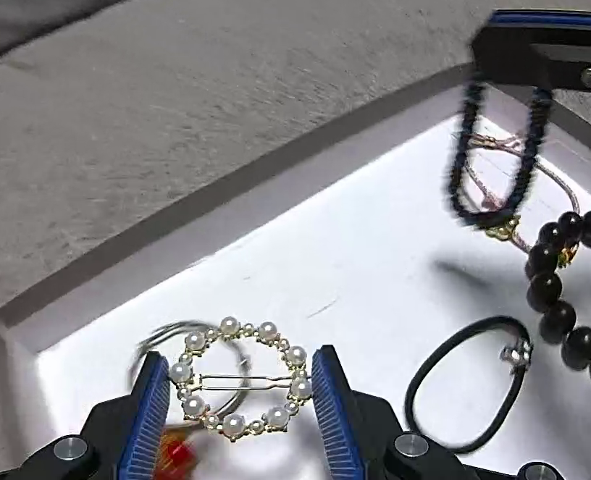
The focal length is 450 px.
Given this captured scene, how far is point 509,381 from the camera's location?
0.154 meters

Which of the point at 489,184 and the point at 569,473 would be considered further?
the point at 489,184

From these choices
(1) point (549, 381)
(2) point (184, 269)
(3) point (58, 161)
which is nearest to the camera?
(1) point (549, 381)

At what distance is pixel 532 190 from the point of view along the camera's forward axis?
21.3cm

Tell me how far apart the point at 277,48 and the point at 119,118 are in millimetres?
137

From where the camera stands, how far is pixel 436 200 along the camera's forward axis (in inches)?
8.42

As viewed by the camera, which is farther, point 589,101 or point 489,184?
point 589,101

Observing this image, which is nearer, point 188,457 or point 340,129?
point 188,457

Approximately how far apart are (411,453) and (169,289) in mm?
143

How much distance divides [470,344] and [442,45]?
26.0cm

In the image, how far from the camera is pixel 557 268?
18.3 centimetres

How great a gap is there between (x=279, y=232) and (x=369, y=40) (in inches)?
8.43

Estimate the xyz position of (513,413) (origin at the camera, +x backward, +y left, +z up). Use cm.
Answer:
(-14.6, -8.4, -6.4)

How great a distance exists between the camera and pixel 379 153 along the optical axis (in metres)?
0.233

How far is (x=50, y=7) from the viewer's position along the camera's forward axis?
0.423m

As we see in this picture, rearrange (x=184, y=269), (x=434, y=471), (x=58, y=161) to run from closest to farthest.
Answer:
(x=434, y=471) < (x=184, y=269) < (x=58, y=161)

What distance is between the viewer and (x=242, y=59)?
1.075 ft

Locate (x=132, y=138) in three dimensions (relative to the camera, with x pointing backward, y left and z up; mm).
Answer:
(-271, 105, 67)

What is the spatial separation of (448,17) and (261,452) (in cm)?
39.2

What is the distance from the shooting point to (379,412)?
9.1cm

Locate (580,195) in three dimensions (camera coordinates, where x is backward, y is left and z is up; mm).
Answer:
(-209, -158, 25)

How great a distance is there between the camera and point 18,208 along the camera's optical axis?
239 millimetres

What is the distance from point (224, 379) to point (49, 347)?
85mm
